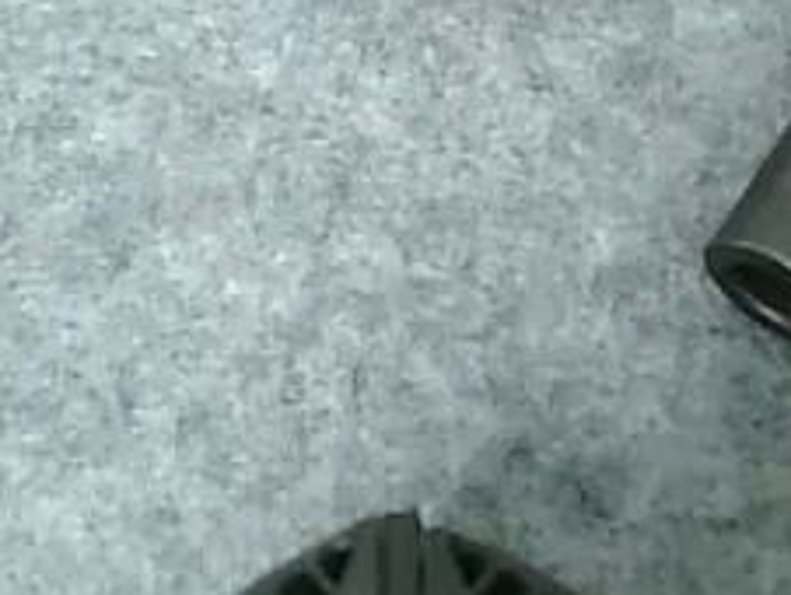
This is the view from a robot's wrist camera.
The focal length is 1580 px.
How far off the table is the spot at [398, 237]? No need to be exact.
0 millimetres

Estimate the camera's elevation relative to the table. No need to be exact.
158 millimetres

